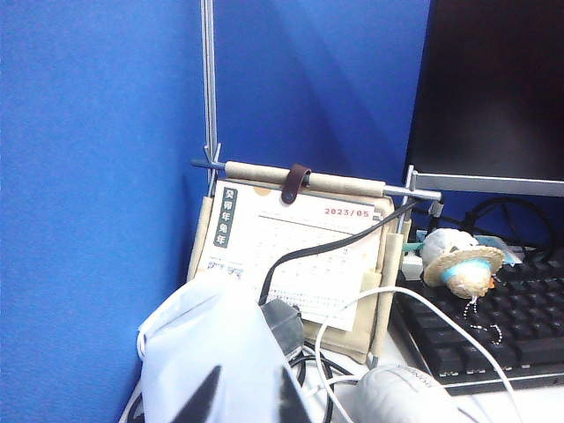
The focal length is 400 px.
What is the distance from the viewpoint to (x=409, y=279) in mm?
451

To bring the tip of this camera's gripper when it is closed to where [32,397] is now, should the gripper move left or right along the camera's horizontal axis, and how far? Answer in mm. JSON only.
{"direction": "left", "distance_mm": 120}

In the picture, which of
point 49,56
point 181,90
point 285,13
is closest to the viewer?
point 49,56

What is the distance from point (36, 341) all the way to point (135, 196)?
13.5 centimetres

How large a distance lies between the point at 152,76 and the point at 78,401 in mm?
248

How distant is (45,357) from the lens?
0.693 feet

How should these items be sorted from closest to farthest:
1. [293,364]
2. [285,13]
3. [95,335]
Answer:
1. [95,335]
2. [293,364]
3. [285,13]

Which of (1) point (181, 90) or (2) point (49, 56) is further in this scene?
(1) point (181, 90)

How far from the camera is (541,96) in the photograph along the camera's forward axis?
0.373 m

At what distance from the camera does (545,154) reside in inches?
15.45

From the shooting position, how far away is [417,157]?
402 mm

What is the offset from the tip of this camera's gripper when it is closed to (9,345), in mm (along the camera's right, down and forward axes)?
(-120, 23, 89)

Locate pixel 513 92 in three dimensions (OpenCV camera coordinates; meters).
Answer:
(0.208, -0.111, 0.373)

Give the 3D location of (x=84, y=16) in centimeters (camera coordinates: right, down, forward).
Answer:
(-11.9, -11.4, 23.2)

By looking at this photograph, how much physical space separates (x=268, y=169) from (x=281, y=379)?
0.201 metres

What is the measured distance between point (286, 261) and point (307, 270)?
0.126ft

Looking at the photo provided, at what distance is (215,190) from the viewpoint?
1.358 feet

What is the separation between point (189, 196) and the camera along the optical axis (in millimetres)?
460

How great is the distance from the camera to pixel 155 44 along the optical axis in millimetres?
340

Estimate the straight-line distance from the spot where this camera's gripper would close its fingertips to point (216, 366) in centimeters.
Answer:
19.8

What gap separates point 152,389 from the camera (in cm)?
26.6

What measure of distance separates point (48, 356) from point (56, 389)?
2.3 cm

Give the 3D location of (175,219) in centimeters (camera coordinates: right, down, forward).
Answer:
(-11.8, 0.8, 41.4)

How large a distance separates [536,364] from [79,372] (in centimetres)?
34.8

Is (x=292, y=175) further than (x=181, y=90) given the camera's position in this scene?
No

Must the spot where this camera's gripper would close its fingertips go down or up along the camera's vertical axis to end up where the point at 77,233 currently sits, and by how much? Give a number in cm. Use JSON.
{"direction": "up", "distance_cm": 2.6}

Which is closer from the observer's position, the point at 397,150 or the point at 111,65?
the point at 111,65
